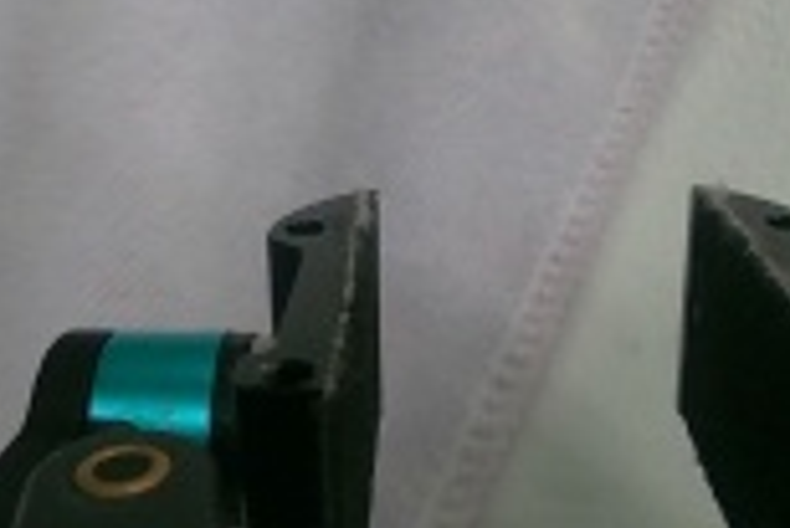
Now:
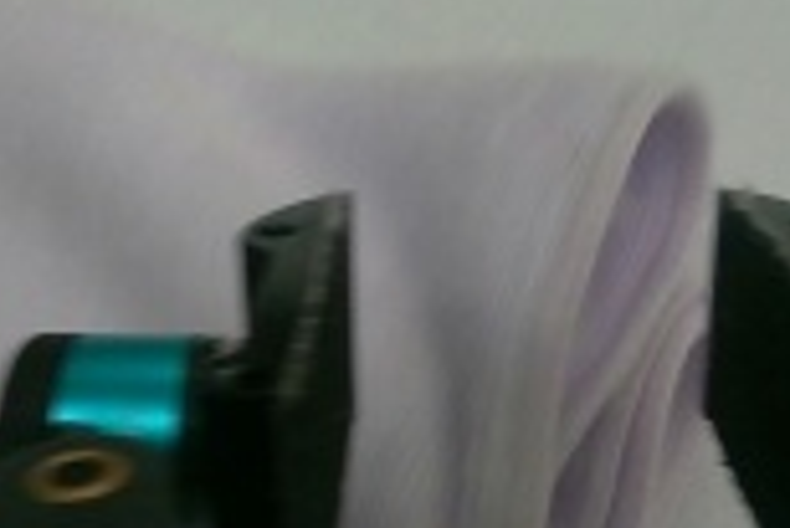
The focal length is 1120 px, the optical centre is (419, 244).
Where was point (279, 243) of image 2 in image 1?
on the gripper
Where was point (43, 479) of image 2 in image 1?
on the gripper
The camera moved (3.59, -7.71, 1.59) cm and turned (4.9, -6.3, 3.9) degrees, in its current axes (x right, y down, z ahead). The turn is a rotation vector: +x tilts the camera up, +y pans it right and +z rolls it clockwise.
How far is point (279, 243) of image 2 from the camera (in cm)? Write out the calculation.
Match in image 1: it moves with the camera, so can't triangulate
Depth by eye ≈ 8.8 cm
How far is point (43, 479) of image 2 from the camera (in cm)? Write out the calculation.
Match in image 1: it moves with the camera, so can't triangulate
Depth by eye ≈ 6.7 cm
